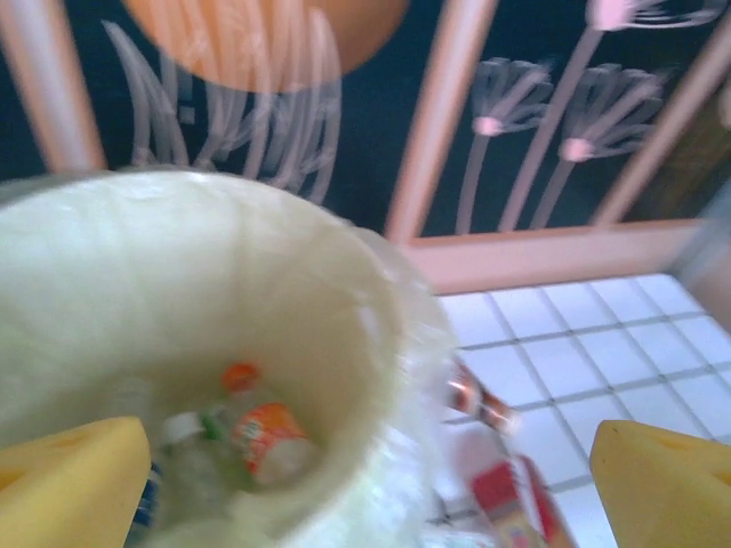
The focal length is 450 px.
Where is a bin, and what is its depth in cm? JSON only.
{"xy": [166, 274], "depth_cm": 36.5}
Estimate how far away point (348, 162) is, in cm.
49.1
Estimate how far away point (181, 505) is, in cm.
36.8
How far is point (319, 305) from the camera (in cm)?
34.0
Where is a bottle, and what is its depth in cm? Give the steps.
Pixel: (275, 448)
Opposite edges: (233, 444), (285, 406)
Size in pixels = √((285 − 233)² + (444 − 406)²) = 64 px
Real size ≈ 5.4 cm
Depth = focal length × real size ÷ size in pixels = 450 × 5.4 ÷ 64 = 38.0 cm
